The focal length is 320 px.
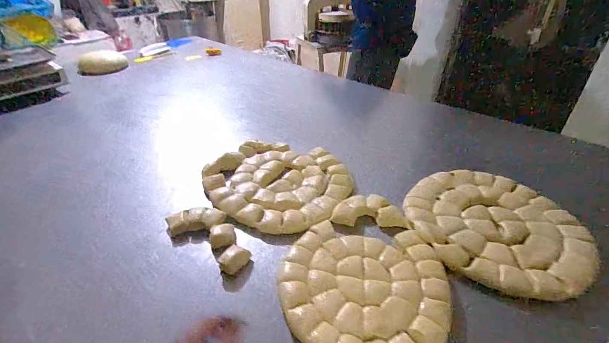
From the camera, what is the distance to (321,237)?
567 millimetres

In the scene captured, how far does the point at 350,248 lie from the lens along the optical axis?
1.793 ft

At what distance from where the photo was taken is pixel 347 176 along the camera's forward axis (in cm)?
72.6

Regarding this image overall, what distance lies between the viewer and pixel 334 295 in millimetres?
478

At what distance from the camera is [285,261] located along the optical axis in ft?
1.763

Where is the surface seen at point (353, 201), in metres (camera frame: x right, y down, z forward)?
(0.098, 0.061, 0.649)

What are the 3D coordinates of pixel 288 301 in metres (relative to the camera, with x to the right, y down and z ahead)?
(-0.023, 0.189, 0.467)

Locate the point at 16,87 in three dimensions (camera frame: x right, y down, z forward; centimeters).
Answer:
(-94.4, -27.7, 105.9)

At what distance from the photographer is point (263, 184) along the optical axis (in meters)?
0.705

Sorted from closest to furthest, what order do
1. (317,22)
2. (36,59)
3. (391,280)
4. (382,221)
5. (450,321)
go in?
(450,321)
(391,280)
(382,221)
(36,59)
(317,22)

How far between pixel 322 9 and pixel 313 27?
0.430ft

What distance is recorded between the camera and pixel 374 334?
430 millimetres

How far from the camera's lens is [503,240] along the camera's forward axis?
1.890 ft

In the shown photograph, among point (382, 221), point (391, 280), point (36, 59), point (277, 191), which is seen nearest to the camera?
point (391, 280)

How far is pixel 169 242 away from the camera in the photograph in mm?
593

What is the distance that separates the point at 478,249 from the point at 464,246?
22 mm

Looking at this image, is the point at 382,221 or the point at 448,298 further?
the point at 382,221

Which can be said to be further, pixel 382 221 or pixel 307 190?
pixel 307 190

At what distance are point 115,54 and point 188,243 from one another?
3.728 ft

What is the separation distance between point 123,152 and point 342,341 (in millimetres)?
1075

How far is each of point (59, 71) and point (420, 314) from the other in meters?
1.386

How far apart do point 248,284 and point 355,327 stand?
183 mm
